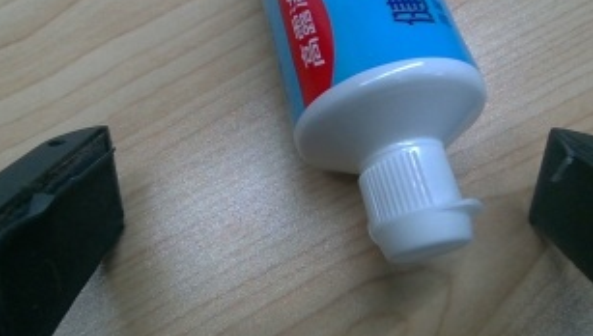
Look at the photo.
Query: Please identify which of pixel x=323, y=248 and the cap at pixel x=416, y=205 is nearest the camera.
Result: the cap at pixel x=416, y=205
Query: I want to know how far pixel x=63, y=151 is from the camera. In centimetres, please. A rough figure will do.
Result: ~7 cm
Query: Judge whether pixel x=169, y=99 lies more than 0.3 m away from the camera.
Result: no
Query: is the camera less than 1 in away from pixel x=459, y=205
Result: no
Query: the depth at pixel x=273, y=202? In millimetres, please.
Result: ~98 mm
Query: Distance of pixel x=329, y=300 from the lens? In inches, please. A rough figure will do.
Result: ~4 in
